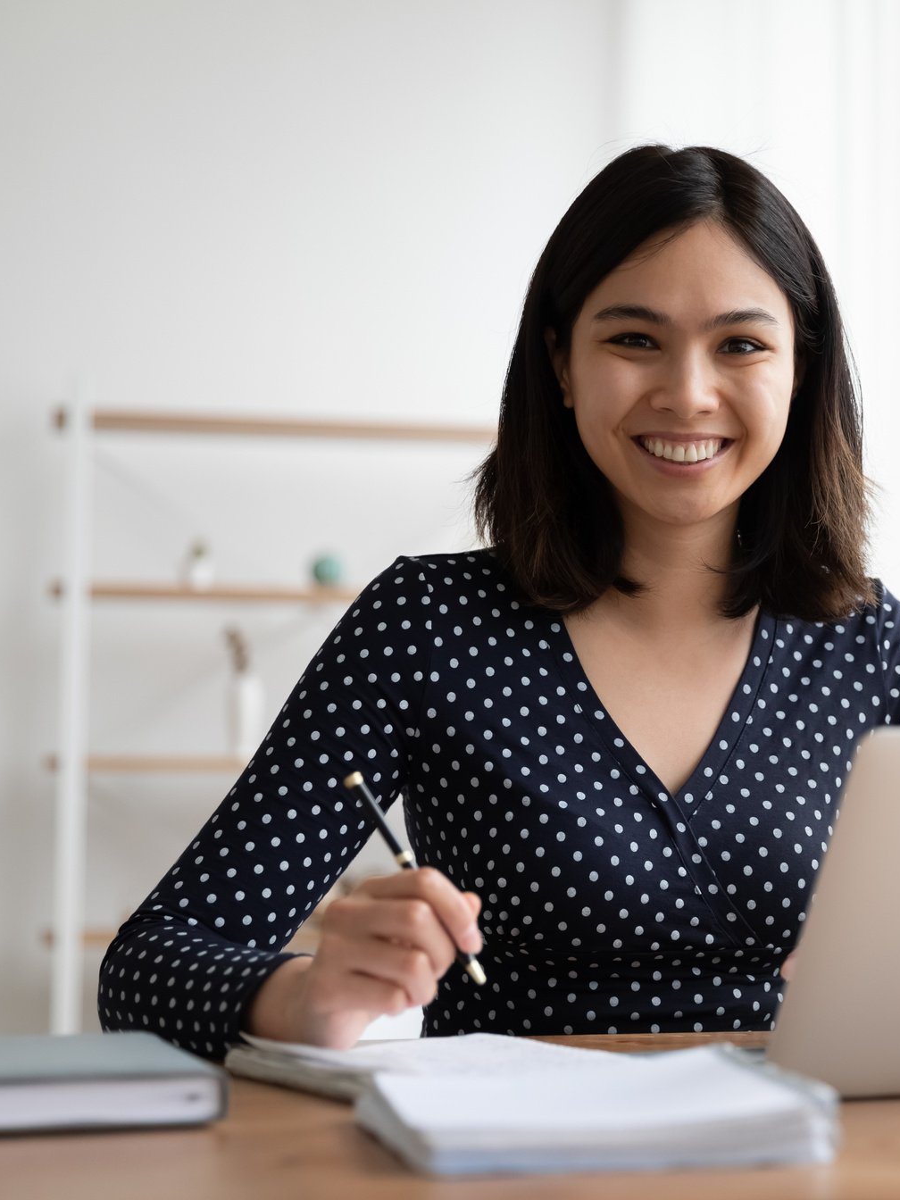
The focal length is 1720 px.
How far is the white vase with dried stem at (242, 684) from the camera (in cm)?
397.9
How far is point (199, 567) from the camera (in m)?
4.03
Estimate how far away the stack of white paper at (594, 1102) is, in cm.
72.7
